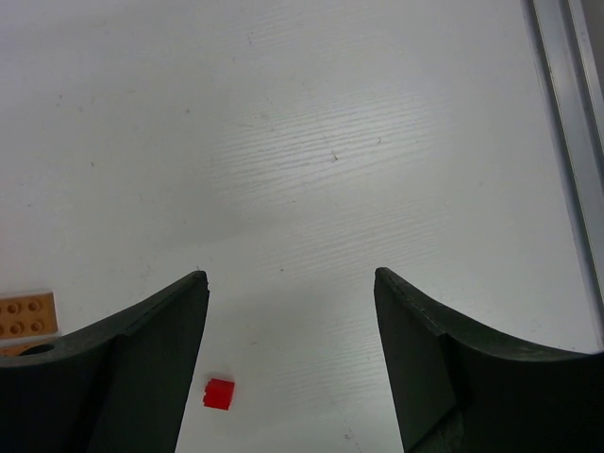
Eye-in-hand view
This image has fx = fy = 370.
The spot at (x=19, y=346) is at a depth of 0.292 meters.
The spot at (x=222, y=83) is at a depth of 0.297 meters.
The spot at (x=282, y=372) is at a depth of 0.302 meters.
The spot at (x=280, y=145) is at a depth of 0.299 meters.
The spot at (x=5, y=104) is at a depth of 0.293 meters.
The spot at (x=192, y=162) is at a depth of 0.298 meters.
